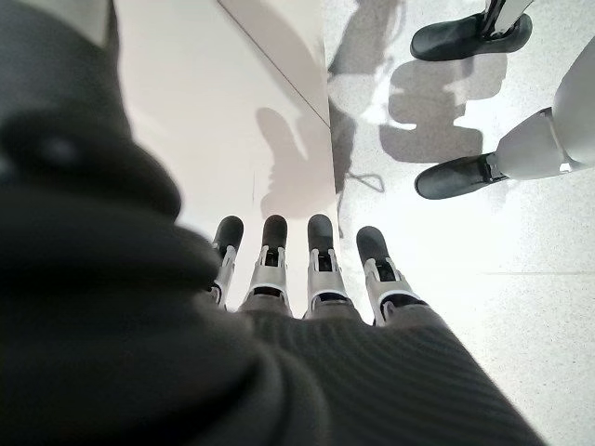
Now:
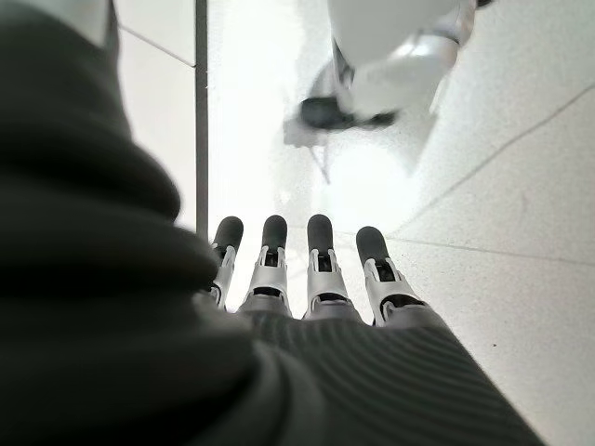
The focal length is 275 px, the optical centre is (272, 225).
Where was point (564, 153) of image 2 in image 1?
out of view
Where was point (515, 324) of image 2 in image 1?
out of view
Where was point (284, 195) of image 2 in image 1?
[428, 240]
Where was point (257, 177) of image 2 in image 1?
[392, 225]
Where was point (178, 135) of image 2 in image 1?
[325, 193]
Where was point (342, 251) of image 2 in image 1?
[517, 296]
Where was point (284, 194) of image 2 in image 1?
[427, 239]
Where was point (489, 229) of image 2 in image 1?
out of view
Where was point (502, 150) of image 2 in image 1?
out of view
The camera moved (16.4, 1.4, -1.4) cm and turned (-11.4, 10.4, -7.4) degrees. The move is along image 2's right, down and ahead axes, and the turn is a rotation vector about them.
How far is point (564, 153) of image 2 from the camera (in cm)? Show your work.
Match in image 1: out of view, so can't triangulate
Estimated depth ≈ 41.9 cm
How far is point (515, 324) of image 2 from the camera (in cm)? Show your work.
Match in image 1: out of view, so can't triangulate
Estimated depth ≈ 49.3 cm
